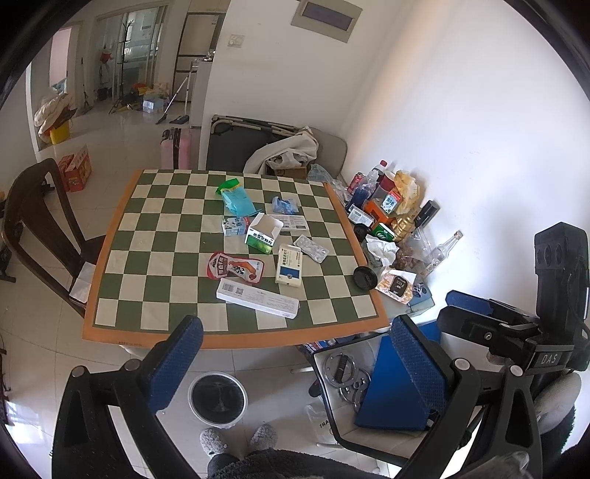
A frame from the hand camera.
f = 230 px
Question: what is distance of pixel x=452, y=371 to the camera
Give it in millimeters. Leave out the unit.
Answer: 63

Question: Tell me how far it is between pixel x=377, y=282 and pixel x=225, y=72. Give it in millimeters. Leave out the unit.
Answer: 1443

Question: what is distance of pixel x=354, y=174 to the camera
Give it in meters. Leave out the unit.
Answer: 1.382

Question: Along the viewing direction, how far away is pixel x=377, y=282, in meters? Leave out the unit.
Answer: 0.738

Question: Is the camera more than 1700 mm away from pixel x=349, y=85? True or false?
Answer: false

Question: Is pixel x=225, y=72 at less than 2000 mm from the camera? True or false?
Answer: true

